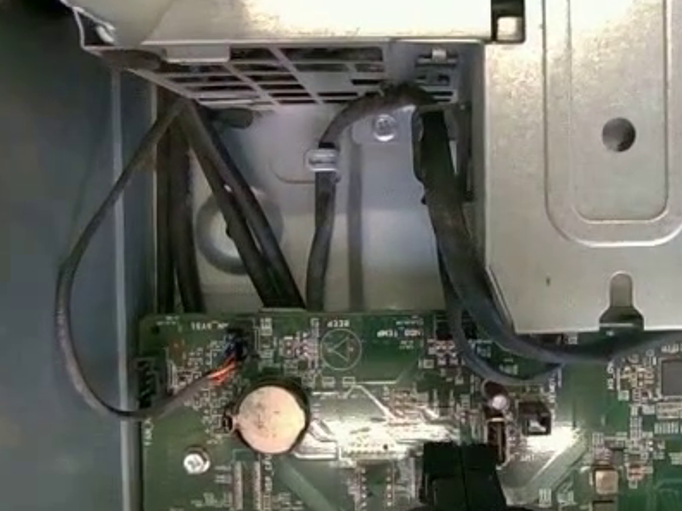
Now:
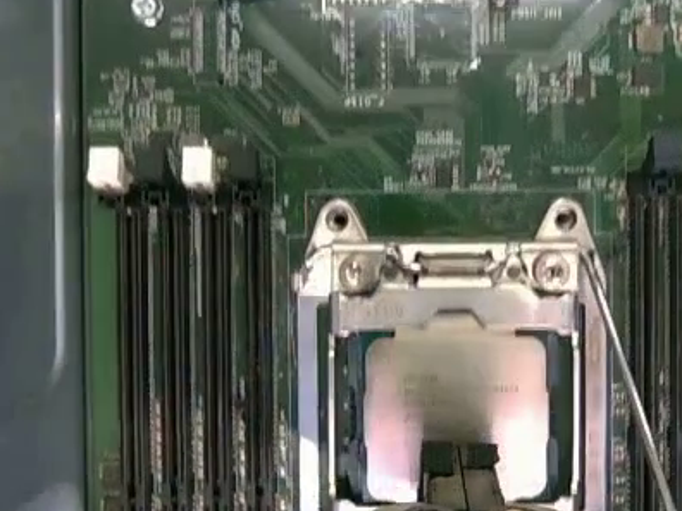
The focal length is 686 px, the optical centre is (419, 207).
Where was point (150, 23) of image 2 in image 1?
[199, 473]
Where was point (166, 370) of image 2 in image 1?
out of view
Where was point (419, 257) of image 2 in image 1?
out of view
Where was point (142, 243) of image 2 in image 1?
out of view
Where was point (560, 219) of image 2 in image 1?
out of view
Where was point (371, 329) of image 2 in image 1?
out of view
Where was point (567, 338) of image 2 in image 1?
out of view
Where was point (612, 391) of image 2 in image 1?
out of view
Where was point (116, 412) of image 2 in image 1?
out of view
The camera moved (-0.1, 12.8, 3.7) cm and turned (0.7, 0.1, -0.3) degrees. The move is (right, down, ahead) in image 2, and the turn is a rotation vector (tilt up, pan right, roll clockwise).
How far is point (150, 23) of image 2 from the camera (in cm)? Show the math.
Match in image 1: (199, 473)
Lens distortion: small
Corrected for the turn = (199, 473) rotated by (-0.7, -0.1, 0.3) degrees = (195, 482)
Shift in y = 482 − 23 = 459 px
Pixels from centre = 482 − 207 = 275 px
Depth = (focal length × move down − pixels from centre × move ahead) ÷ shift = (686 × 12.8 − 275 × 3.7) ÷ 459 = (8780.8 − 1017.5) ÷ 459 = 7763.3 ÷ 459 = 16.9 cm
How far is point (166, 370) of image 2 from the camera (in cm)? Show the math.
Match in image 1: out of view, so can't triangulate
Depth by eye ≈ 16.7 cm
